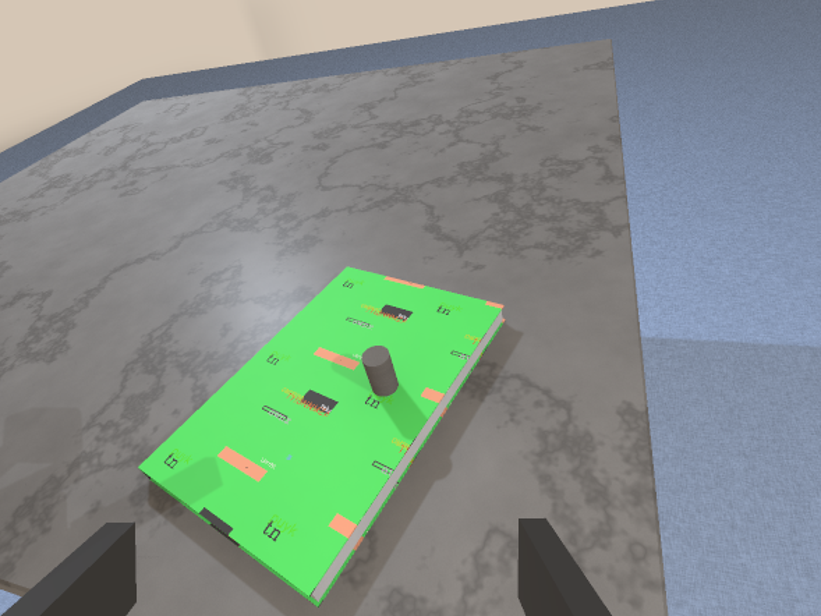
[INFO] remaining stroke from the jaw tips to the book: 23.9 cm.
[INFO] claw tip to the cylinder distance: 23.2 cm.
[INFO] pre-approach gripper alignment for the surface at column 632, row 342: 19.0 cm right, then 0.7 cm up.
[INFO] forward gap from fingertips along the tool axis to the surface at column 527, row 311: 30.6 cm.
[INFO] sideways and up-down gripper shift to the surface at column 527, row 311: 12.8 cm right, then 2.6 cm up.
[INFO] sideways alignment to the book: 3.0 cm left.
[INFO] lateral correction for the surface at column 45, row 460: 25.2 cm left.
